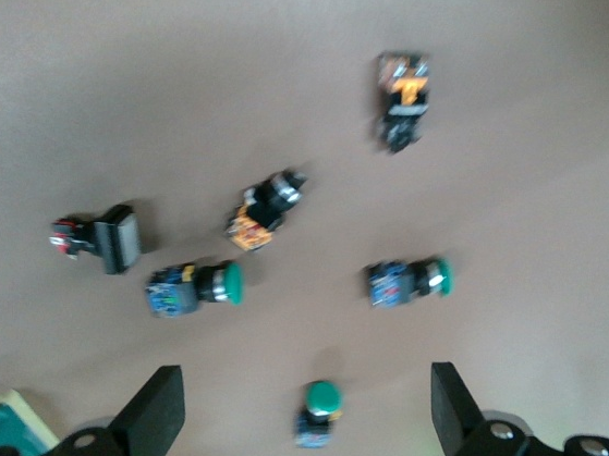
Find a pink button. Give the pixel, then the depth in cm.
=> pink button not visible
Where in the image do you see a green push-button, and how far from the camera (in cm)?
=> (320, 409), 45 cm
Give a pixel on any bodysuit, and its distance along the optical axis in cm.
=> no bodysuit visible
